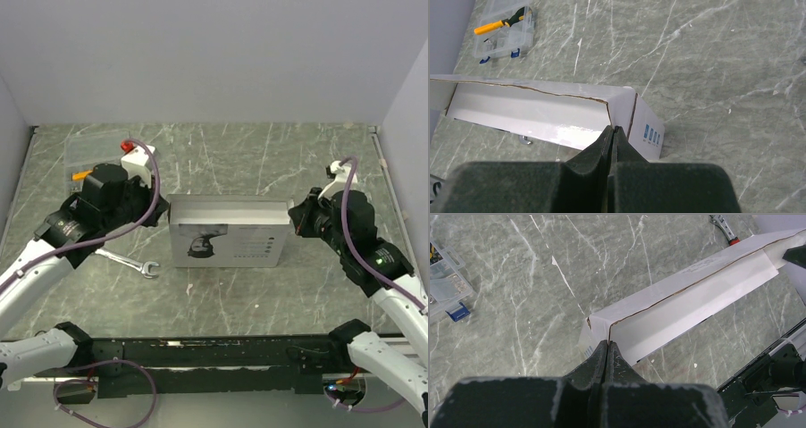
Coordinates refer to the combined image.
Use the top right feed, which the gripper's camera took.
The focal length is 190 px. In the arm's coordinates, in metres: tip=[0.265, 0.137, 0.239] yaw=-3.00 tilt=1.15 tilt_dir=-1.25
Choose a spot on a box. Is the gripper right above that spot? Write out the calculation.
Box: at (532, 107)
Where the gripper would land: (643, 137)
Gap right in the picture: about -0.108 m
Gap up in the picture: about 0.032 m
Picture right, in the arm's axes = (cos(yaw), sin(yaw)) = (cos(-3.00), sin(-3.00)) = (-0.990, -0.141)
Picture up, in the arm's axes = (-sin(yaw), cos(yaw)) = (0.141, -0.990)
Move = gap right * picture right + gap up * picture up = -0.108 * (-0.990, -0.141) + 0.032 * (0.141, -0.990) = (0.111, -0.016) m
Goal = tip + move = (0.265, 0.137) + (0.111, -0.016) = (0.376, 0.121) m
Distance to move = sqrt(0.111^2 + (-0.016)^2) = 0.112 m
Lined up (within 0.02 m)? 0.112 >= 0.02, so no
